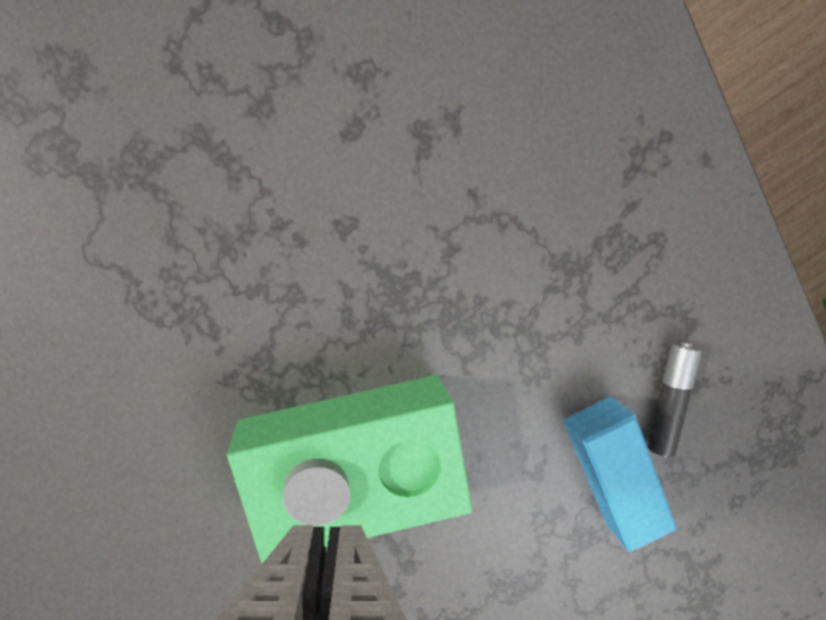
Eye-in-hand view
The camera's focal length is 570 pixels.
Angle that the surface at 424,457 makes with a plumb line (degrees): 90°
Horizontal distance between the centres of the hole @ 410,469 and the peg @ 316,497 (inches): 1.3 in
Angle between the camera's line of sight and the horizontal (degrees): 74°
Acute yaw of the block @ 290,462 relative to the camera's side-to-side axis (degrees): 10°
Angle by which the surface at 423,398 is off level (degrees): 90°
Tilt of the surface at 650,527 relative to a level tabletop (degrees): 0°
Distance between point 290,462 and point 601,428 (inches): 4.4 in
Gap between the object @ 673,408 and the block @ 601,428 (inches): 0.2 in
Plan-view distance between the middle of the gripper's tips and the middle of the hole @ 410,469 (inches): 1.3 in
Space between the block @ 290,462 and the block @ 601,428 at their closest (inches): 1.8 in
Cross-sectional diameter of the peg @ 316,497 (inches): 0.8 in
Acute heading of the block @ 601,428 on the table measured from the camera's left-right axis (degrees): 65°
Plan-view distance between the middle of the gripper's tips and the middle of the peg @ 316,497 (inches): 0.8 in
